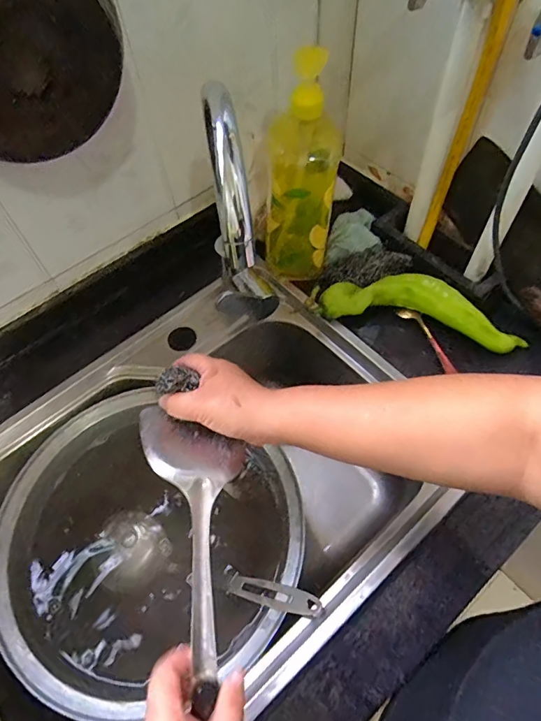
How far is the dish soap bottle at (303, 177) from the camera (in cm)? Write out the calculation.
Edges: (306, 45), (301, 281)
Physical size ≈ 29.3 cm
Size in pixels = sqrt((306 - 301)^2 + (281 - 45)^2) = 236 px
Focal length ≈ 460 px
Distance = focal length * physical size / size in pixels = 460 * 29.3 / 236 = 57.1 cm
